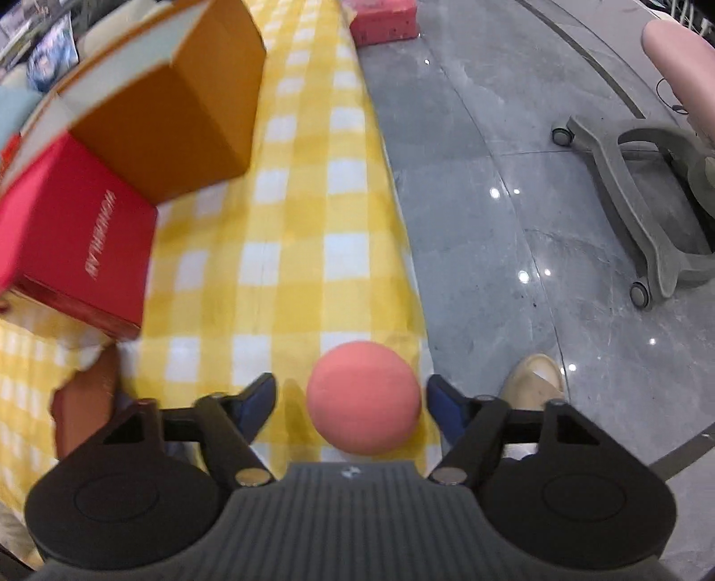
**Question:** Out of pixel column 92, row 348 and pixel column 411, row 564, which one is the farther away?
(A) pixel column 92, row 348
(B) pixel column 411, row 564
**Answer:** (A) pixel column 92, row 348

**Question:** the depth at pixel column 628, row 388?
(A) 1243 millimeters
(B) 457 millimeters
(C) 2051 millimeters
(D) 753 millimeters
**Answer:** (B) 457 millimeters

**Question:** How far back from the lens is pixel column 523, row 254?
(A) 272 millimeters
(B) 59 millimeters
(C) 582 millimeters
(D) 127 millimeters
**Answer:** (C) 582 millimeters

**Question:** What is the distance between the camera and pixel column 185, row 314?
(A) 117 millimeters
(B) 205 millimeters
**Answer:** (B) 205 millimeters

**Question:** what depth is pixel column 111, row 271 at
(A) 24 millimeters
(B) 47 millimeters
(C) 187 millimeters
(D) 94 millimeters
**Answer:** (C) 187 millimeters

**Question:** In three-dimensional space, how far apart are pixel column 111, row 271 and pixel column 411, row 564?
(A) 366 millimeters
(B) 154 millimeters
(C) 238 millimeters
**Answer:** (C) 238 millimeters

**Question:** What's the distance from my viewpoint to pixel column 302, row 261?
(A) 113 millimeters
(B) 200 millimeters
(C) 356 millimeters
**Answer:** (B) 200 millimeters

